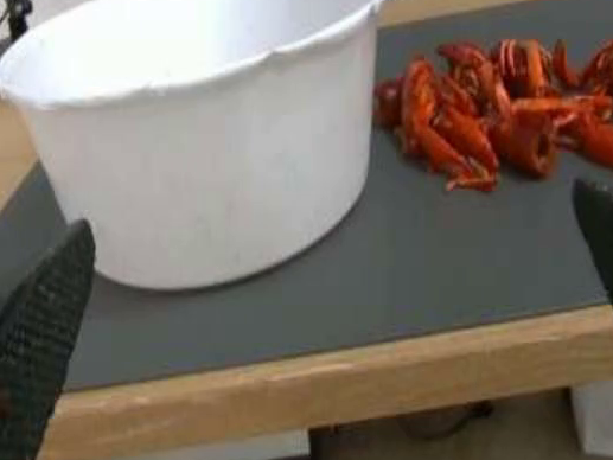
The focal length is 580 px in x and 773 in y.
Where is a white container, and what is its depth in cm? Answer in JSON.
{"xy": [193, 104], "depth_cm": 25.6}
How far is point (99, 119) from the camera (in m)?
0.258
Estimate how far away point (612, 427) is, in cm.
107.2
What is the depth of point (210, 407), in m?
0.255
